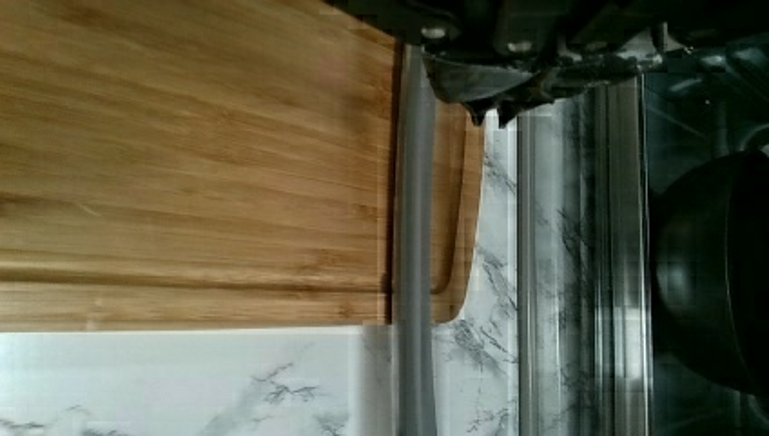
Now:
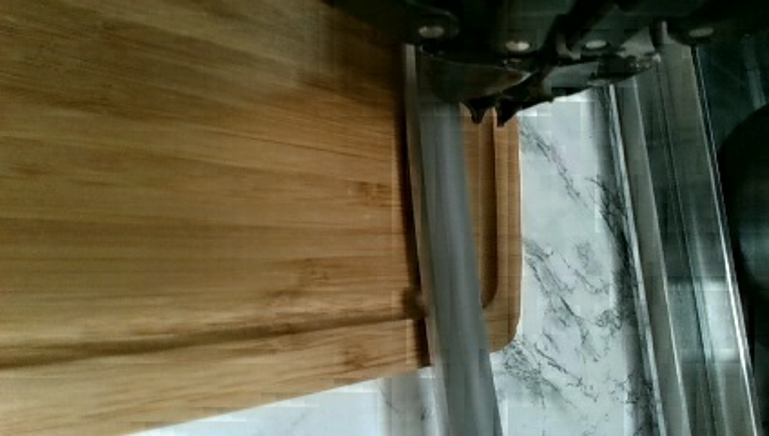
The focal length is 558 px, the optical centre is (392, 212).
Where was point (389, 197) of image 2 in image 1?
[380, 215]
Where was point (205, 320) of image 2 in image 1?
[264, 277]
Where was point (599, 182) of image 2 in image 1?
[564, 214]
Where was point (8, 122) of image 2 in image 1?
[180, 165]
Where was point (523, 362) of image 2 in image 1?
[469, 337]
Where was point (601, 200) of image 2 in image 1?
[563, 228]
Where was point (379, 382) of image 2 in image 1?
[361, 330]
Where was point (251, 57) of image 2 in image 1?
[304, 128]
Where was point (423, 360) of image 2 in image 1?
[388, 319]
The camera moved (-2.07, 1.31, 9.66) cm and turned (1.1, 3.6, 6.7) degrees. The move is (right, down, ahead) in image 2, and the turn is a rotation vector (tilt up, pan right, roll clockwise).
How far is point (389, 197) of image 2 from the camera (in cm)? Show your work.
Same point in image 1: (380, 215)
Lens distortion: small
Corrected for the turn = (380, 215) rotated by (-1.1, -3.6, -6.7) degrees = (346, 229)
Shift in x = 346 - 389 = -43 px
Pixels from centre = 346 - 392 = -46 px
Depth = (focal length * move right - pixels from centre * move ahead) / shift = (558 * (-2.07) - (-46) * 9.66) / (-43) = (-1155.06 - (-444.36)) / (-43) = -710.7 / (-43) = 16.5 cm
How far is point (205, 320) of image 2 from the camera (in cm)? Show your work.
Same point in image 1: (264, 277)
Lens distortion: small
Corrected for the turn = (264, 277) rotated by (-1.1, -3.6, -6.7) degrees = (236, 306)
Shift in x = 236 - 205 = 31 px
Pixels from centre = 236 - 392 = -156 px
Depth = (focal length * move right - pixels from centre * move ahead) / shift = (558 * (-2.07) - (-156) * 9.66) / 31 = (-1155.06 - (-1506.96)) / 31 = 351.9 / 31 = 11.4 cm
